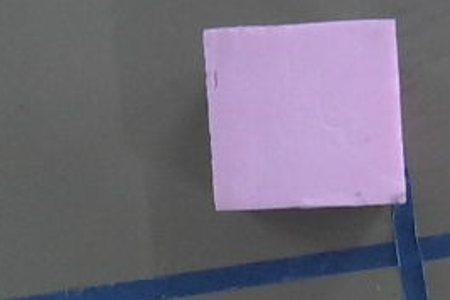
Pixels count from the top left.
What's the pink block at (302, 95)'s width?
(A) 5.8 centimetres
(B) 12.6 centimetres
A
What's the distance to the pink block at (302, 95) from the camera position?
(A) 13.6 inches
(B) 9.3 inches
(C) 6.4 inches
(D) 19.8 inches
B
